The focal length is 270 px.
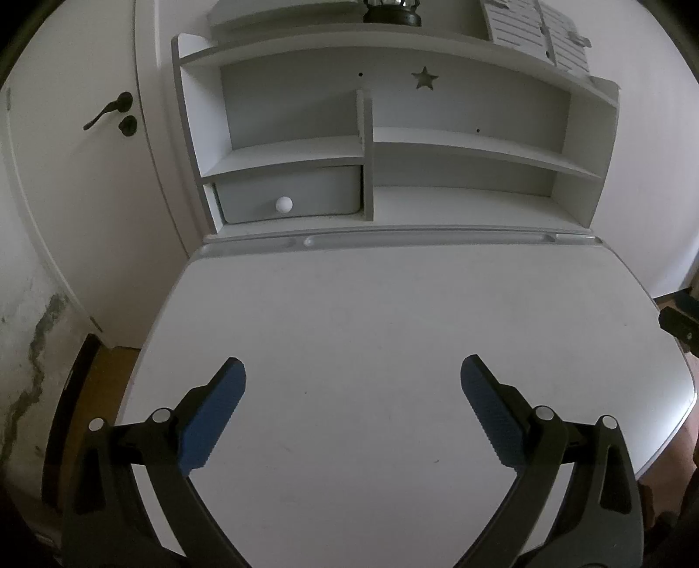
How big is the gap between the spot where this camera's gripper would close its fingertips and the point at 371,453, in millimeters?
95

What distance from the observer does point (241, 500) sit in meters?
0.135

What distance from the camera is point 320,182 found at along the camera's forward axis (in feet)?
1.204

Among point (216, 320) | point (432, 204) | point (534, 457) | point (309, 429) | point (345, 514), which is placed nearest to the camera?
point (534, 457)

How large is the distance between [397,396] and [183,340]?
0.223 metres

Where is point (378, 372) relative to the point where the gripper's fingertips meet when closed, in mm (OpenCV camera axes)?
(25, 39, 86)

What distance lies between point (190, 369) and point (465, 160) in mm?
563

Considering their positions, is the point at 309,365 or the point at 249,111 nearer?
the point at 309,365

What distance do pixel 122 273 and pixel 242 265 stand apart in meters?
0.730

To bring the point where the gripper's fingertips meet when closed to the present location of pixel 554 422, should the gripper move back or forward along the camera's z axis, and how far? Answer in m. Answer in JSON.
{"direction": "back", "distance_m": 0.074}

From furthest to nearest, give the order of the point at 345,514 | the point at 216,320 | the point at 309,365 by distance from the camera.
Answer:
the point at 216,320 > the point at 309,365 > the point at 345,514

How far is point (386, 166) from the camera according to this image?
0.473 meters

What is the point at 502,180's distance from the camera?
0.480m

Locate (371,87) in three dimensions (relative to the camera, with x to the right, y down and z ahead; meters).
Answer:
(0.041, -0.341, 0.370)

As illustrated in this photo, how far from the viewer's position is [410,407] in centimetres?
19.1

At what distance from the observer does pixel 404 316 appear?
0.260 metres

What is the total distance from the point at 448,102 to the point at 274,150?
32.3 centimetres

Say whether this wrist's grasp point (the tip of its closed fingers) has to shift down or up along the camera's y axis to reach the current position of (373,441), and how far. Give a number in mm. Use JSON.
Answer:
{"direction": "down", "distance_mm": 80}

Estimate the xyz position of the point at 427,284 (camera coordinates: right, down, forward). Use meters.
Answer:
(0.088, -0.001, 0.292)

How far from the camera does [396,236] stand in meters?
0.367

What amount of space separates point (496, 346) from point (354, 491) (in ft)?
0.592

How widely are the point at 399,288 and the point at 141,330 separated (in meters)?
1.113

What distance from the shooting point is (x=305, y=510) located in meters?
0.134

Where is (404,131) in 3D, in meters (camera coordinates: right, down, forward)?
(0.092, -0.251, 0.382)

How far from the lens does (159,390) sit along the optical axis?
0.199 metres

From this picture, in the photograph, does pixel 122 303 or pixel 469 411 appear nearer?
pixel 469 411
